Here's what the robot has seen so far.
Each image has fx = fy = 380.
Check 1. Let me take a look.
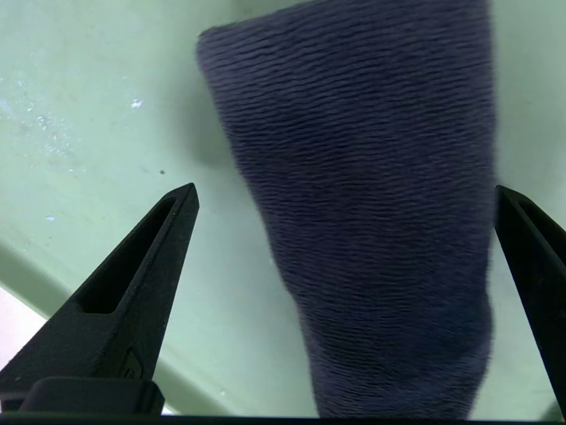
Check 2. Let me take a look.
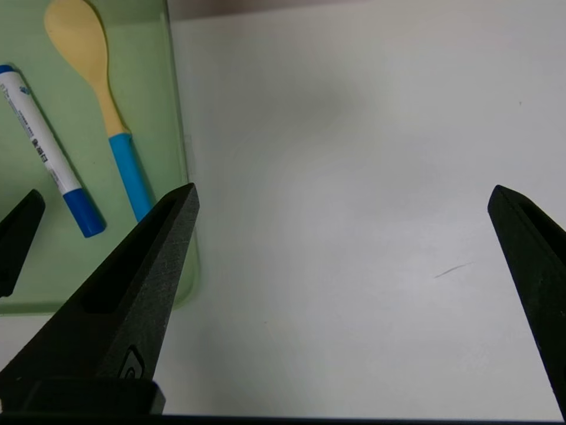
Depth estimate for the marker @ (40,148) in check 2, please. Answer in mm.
approximately 307mm
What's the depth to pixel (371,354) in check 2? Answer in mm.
approximately 310mm
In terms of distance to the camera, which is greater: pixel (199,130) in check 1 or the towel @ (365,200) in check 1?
pixel (199,130) in check 1
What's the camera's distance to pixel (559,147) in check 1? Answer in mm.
approximately 110mm
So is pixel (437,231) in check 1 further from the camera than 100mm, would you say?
no
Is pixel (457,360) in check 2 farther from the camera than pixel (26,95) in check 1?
yes
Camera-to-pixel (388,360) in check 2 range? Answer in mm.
approximately 309mm
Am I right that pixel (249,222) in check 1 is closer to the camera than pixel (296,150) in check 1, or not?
no
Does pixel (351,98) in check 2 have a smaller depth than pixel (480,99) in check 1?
no
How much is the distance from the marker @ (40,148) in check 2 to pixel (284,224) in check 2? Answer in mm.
approximately 197mm
